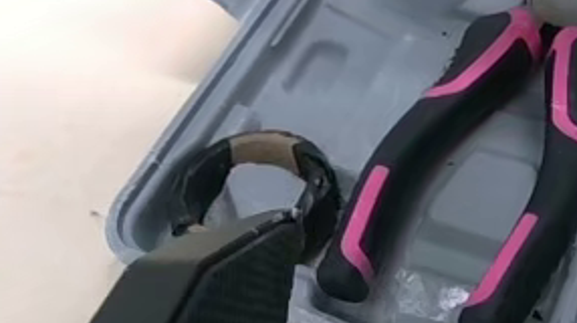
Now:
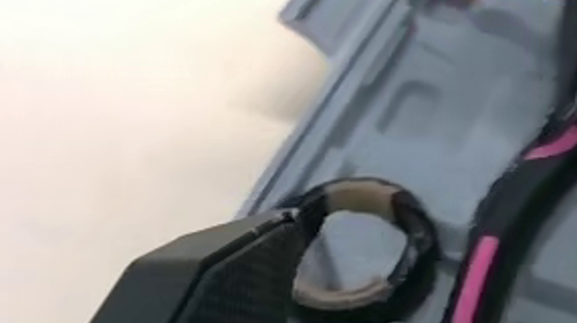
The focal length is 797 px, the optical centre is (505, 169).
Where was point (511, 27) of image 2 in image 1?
out of view
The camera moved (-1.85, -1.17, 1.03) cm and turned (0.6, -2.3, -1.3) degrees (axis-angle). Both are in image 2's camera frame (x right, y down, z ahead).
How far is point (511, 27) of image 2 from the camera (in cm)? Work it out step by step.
In image 1: out of view, so can't triangulate
Depth ≈ 23.7 cm
